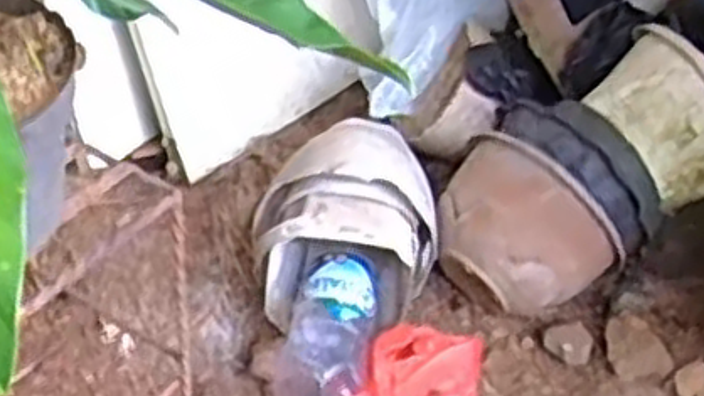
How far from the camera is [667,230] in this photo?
4.399 ft

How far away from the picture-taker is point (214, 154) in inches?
53.76

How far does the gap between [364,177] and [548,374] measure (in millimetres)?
287

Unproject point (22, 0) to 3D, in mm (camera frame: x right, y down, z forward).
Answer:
(-253, -152, 858)

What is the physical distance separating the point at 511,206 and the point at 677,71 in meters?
0.238

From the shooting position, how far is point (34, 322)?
1216 mm

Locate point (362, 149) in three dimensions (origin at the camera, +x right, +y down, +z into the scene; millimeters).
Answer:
(12, -52, 1183)

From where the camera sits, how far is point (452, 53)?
136.7cm

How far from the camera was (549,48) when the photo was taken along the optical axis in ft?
4.510

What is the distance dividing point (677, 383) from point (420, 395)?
10.62 inches

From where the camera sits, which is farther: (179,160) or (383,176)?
(179,160)

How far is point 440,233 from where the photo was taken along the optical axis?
3.951 ft

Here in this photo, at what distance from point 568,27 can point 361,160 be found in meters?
0.418

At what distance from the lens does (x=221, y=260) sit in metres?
1.286

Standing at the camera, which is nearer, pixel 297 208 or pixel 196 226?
pixel 297 208

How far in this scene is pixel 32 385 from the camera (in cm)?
115.7

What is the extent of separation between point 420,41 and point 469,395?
0.458m

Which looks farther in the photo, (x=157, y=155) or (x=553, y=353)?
(x=157, y=155)

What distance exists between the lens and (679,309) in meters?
1.279

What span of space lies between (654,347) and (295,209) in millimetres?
413

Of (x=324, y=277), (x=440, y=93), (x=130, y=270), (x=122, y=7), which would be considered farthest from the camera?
(x=440, y=93)

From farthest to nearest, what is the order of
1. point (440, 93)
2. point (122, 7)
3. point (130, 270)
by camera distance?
point (440, 93), point (130, 270), point (122, 7)

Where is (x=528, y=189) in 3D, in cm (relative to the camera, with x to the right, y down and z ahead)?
(18.0, -0.9, 113.1)
